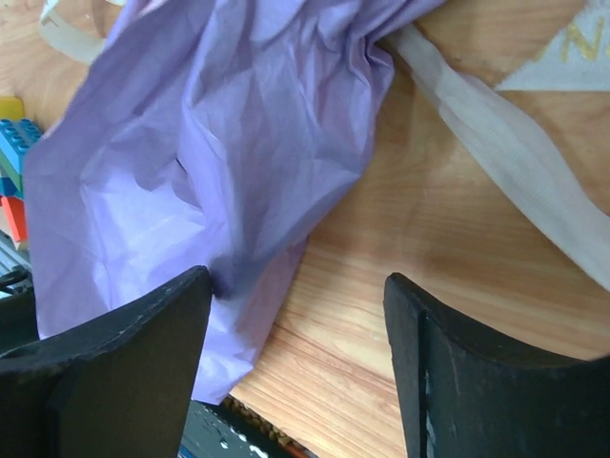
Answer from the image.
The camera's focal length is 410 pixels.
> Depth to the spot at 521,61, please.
Approx. 4.5 inches
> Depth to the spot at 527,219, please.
Approx. 4.9 inches
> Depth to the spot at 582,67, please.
Approx. 4.2 inches
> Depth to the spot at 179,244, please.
Approx. 6.8 inches
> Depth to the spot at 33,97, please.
Approx. 15.2 inches
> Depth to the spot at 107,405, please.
Approx. 3.0 inches
